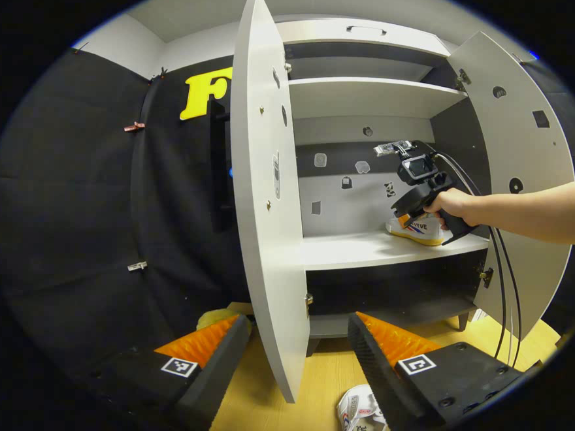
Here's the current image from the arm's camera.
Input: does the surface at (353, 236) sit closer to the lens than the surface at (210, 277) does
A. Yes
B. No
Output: A
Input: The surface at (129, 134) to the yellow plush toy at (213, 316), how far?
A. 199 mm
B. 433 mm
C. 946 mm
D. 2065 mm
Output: C
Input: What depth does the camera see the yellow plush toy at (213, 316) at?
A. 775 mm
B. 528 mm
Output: B
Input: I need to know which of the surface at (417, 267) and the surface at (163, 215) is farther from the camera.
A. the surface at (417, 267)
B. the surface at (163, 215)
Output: B
